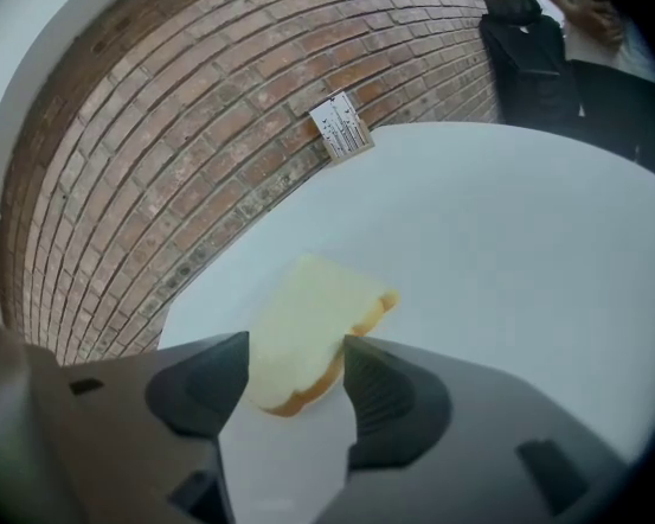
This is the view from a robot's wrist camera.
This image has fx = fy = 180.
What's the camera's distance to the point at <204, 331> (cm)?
25.8 cm
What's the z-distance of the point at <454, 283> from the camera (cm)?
12.5 cm
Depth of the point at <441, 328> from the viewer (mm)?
113 mm
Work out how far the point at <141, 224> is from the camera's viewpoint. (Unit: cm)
28.5 cm
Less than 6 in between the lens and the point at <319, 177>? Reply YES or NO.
NO
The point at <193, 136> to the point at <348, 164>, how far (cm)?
33.7 cm
